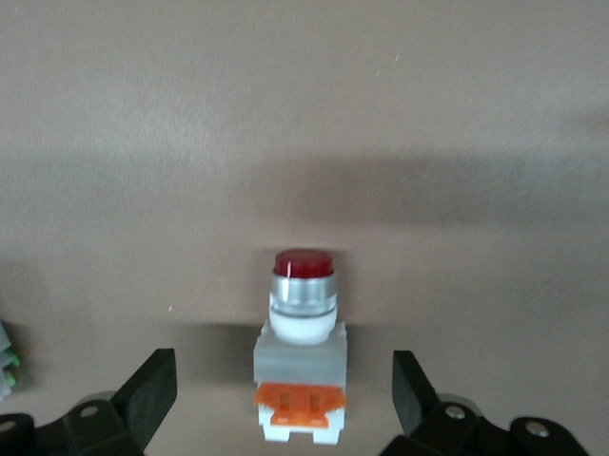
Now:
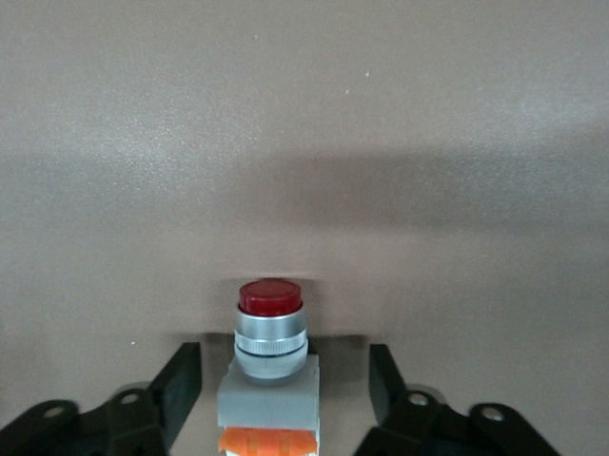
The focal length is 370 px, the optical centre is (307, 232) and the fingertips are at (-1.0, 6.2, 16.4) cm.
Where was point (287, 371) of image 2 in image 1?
[318, 331]
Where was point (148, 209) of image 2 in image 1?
[176, 202]
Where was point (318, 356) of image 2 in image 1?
[345, 324]
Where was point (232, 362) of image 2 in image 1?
[265, 325]
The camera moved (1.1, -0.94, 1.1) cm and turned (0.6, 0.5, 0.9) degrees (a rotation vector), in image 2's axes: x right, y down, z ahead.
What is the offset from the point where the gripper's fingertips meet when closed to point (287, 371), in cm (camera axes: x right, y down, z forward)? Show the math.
Same point in image 1: (318, 331)
Lens distortion: small
Without the rotation = (318, 331) rotated by (-0.6, -0.5, -0.9) degrees = (316, 335)
Disparity in y = 335 - 371 = -36 px
Pixels from centre = 335 - 232 = 103 px
Depth = (focal length * move down - pixels from centre * move ahead) / disparity = (370 * (-0.94) - 103 * 1.1) / (-36) = (-347.8 - 113.3) / (-36) = -461.1 / (-36) = 12.8 cm
Right of the camera = (x - centre x) * depth / focal length = (287 - 307) * 12.8 / 370 = -0.7 cm
Down from the camera = (y - centre y) * depth / focal length = (371 - 232) * 12.8 / 370 = 4.8 cm
From the fingertips = (right, down, depth) - fingertips = (-0.7, 4.8, 12.8) - (-1.0, 6.2, 16.4) = (0.3, -1.4, -3.6) cm
Between the fingers? maybe
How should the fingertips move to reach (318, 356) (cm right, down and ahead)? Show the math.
Same point in image 1: (345, 324)
Lens distortion: small
Without the rotation = (345, 324) rotated by (-0.6, -0.5, -0.9) degrees = (343, 327)
Disparity in y = 327 - 356 = -29 px
Pixels from centre = 327 - 232 = 95 px
Depth = (focal length * move down - pixels from centre * move ahead) / disparity = (370 * (-0.94) - 95 * 1.1) / (-29) = (-347.8 - 104.5) / (-29) = -452.3 / (-29) = 15.6 cm
Right of the camera = (x - centre x) * depth / focal length = (318 - 307) * 15.6 / 370 = 0.5 cm
Down from the camera = (y - centre y) * depth / focal length = (356 - 232) * 15.6 / 370 = 5.2 cm
From the fingertips = (right, down, depth) - fingertips = (0.5, 5.2, 15.6) - (-1.0, 6.2, 16.4) = (1.5, -1.0, -0.8) cm
Between the fingers? yes
